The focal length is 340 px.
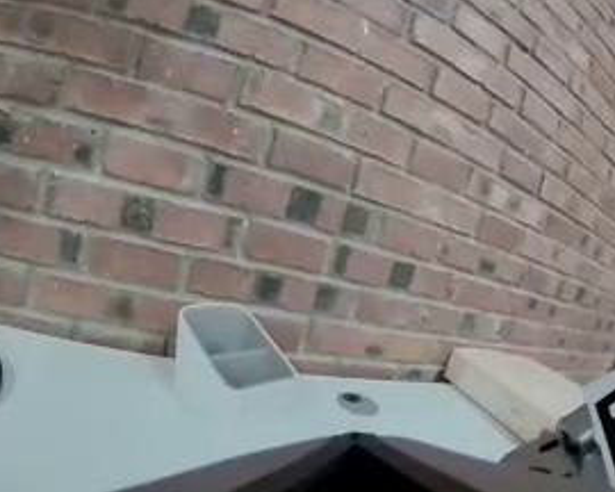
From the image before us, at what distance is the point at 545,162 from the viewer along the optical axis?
55.1cm

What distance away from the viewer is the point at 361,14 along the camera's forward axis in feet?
1.334

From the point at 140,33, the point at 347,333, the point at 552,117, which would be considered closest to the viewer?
the point at 140,33

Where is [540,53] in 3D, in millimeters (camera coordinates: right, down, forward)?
(415, -362, 499)

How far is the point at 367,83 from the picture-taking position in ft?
1.411

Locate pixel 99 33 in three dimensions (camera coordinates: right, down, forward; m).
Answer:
(-0.238, -0.240, 0.330)

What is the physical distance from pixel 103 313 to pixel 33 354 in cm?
9.6

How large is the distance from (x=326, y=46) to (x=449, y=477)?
0.459 m

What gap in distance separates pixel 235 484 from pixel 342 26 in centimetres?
48.2

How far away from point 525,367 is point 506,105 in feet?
1.582

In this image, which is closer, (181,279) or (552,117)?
(181,279)

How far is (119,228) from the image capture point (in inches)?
15.08

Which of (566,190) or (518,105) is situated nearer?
(518,105)

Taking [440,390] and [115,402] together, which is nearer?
[115,402]

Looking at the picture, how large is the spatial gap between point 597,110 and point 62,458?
1.007 metres

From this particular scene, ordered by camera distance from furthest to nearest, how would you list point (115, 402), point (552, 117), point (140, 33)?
point (552, 117)
point (140, 33)
point (115, 402)

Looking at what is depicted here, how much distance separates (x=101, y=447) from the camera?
23.6 cm

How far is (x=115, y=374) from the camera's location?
0.343 meters

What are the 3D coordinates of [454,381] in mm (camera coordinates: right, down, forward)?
(258, 241, 543)

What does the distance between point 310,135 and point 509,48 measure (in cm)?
38.8

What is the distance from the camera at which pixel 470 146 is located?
0.495 meters

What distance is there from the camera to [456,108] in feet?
1.556

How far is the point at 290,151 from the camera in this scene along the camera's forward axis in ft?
1.388
